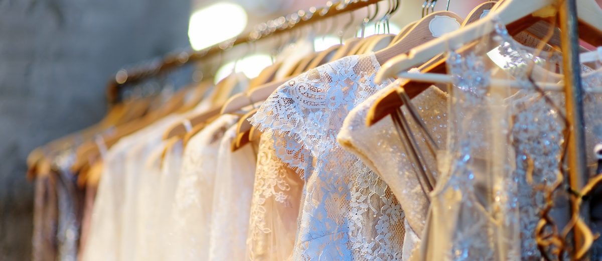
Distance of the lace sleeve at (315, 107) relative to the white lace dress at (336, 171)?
0.3 feet
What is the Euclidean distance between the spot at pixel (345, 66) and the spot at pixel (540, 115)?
1.0 feet
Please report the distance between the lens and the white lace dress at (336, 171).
4.5 feet
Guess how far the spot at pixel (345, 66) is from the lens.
4.6 feet
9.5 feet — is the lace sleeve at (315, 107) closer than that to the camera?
Yes
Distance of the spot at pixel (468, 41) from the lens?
4.0 feet
